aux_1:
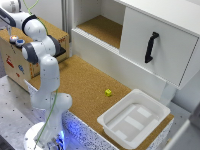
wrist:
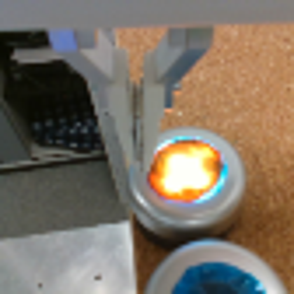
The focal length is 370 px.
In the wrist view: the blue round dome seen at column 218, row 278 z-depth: 16.4 centimetres
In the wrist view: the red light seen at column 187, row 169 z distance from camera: 20.4 centimetres
